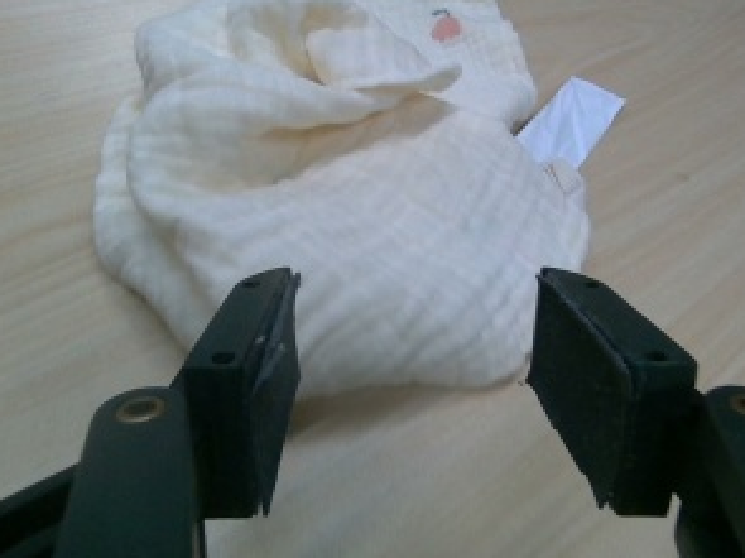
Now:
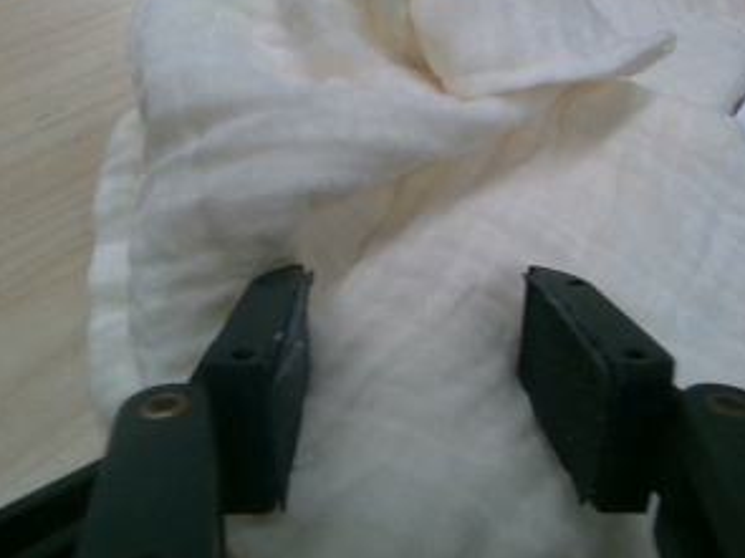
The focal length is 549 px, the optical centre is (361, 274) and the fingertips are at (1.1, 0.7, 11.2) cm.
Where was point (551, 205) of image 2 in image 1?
[393, 159]
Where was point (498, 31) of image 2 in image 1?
[357, 57]
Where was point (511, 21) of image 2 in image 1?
[364, 53]
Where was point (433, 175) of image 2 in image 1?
[324, 143]
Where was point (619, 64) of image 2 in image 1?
[425, 77]
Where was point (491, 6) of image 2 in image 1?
[353, 45]
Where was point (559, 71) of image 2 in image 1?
[390, 78]
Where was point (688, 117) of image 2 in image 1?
[477, 120]
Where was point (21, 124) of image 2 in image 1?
[28, 97]
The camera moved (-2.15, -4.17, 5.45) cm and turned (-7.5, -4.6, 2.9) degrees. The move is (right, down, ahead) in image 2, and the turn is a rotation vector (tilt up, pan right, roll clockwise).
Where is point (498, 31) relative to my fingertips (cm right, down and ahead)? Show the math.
Same point in image 1: (357, 57)
Lens distortion: small
Without the rotation = (357, 57) rotated by (7.5, 4.6, -2.9) degrees = (389, -32)
Parallax in x = 389 - 498 = -109 px
Pixels from centre = 389 - 361 = 28 px
Depth = (focal length · move right - pixels from centre · move ahead) / parallax = (549 · (-2.15) - 28 · 5.45) / (-109) = (-1180.35 - 152.6) / (-109) = -1332.95 / (-109) = 12.2 cm
Right of the camera = (x - centre x) · depth / focal length = (498 - 361) · 12.2 / 549 = 3.0 cm
Down from the camera = (y - centre y) · depth / focal length = (31 - 274) · 12.2 / 549 = -5.4 cm
From the fingertips = (right, down, depth) - fingertips = (3.0, -5.4, 12.2) - (1.1, 0.7, 11.2) = (1.9, -6.1, 1.0) cm
Between the fingers? no
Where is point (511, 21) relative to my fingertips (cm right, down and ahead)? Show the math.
Same point in image 1: (364, 53)
Lens distortion: small
Without the rotation = (364, 53) rotated by (7.5, 4.6, -2.9) degrees = (396, -38)
Parallax in x = 396 - 511 = -115 px
Pixels from centre = 396 - 361 = 35 px
Depth = (focal length · move right - pixels from centre · move ahead) / parallax = (549 · (-2.15) - 35 · 5.45) / (-115) = (-1180.35 - 190.75) / (-115) = -1371.1 / (-115) = 11.9 cm
Right of the camera = (x - centre x) · depth / focal length = (511 - 361) · 11.9 / 549 = 3.3 cm
Down from the camera = (y - centre y) · depth / focal length = (21 - 274) · 11.9 / 549 = -5.5 cm
From the fingertips = (right, down, depth) - fingertips = (3.3, -5.5, 11.9) - (1.1, 0.7, 11.2) = (2.2, -6.2, 0.7) cm
Between the fingers? no
